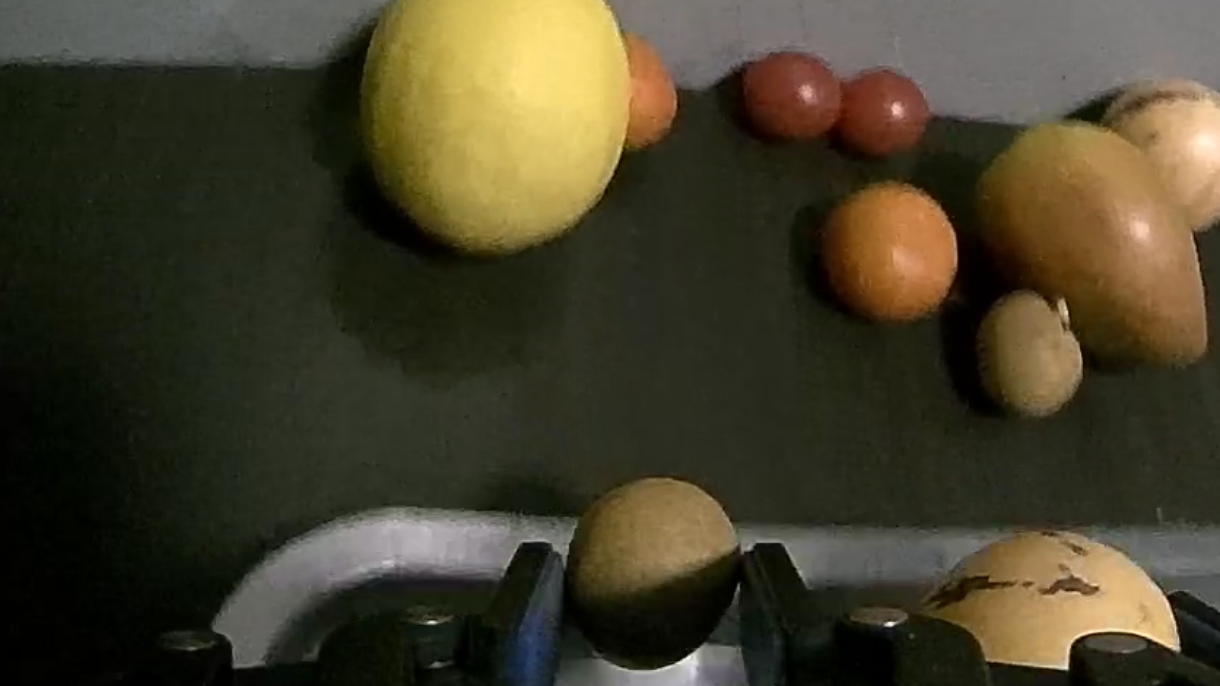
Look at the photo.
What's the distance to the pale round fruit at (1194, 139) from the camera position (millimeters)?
301 mm
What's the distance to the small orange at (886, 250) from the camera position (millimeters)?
242 mm
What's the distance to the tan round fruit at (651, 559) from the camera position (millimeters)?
154 mm
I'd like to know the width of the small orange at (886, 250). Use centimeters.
3.1 cm
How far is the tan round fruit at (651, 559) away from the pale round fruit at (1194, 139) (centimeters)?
23.7 cm
